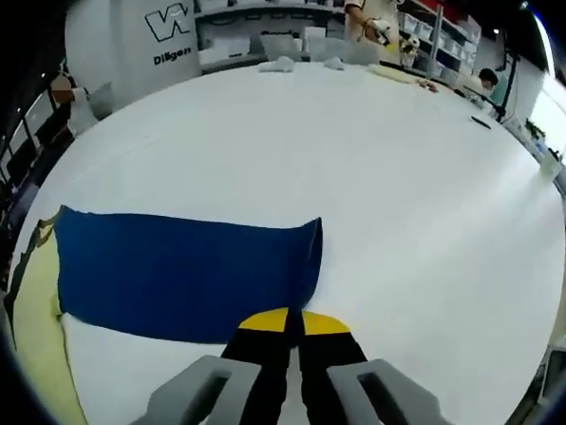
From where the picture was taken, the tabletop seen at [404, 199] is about 18 centimetres away.
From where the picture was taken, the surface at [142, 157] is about 26 centimetres away.
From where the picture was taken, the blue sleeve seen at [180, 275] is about 13 centimetres away.
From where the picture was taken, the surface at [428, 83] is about 66 centimetres away.
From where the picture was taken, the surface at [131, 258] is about 14 centimetres away.
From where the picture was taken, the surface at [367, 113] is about 32 centimetres away.
